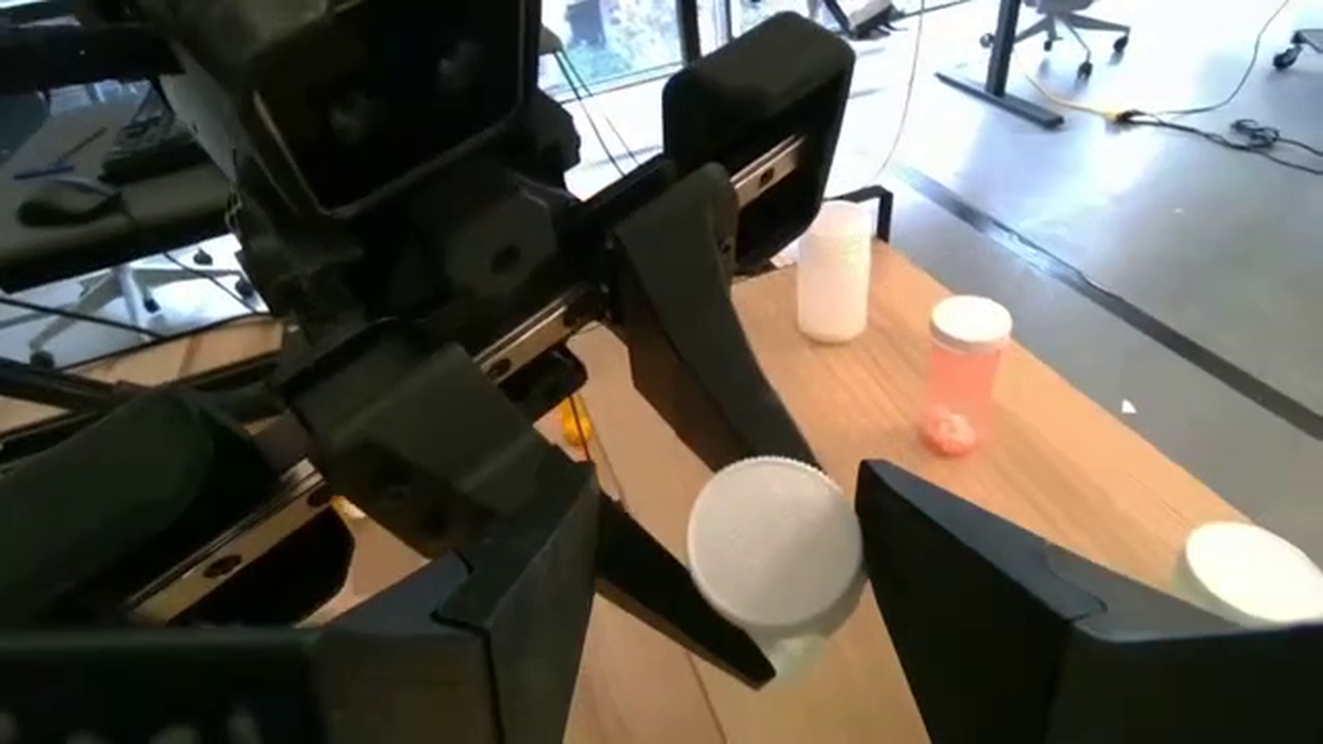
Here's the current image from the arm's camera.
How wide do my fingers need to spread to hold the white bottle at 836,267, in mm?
33 mm
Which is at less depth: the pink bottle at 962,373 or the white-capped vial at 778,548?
the white-capped vial
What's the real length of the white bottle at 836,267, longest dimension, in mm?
67 mm
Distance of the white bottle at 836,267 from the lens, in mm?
303 mm
